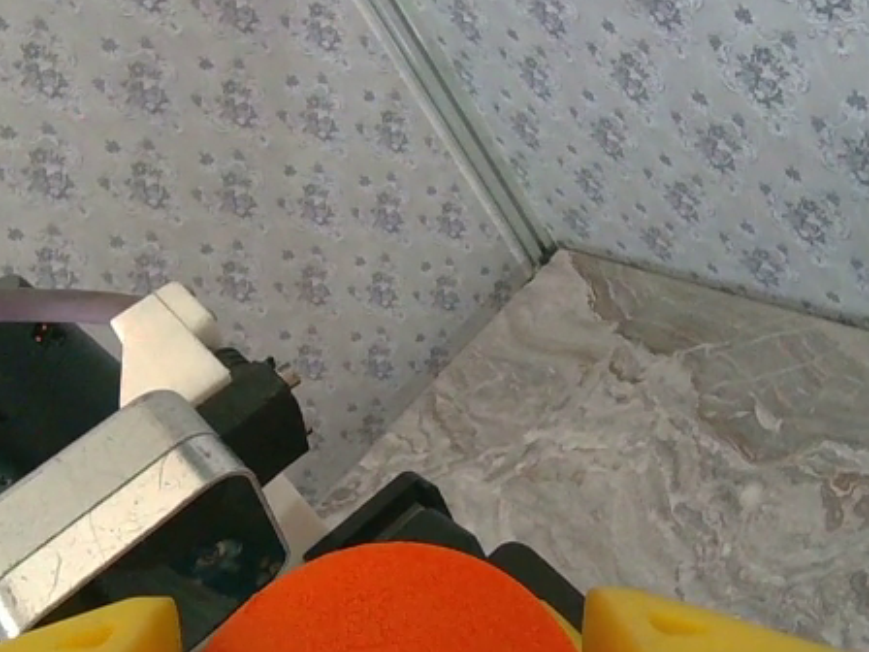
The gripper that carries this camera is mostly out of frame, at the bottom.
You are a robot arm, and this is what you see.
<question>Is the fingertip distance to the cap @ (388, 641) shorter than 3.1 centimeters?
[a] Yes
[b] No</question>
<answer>[a] Yes</answer>
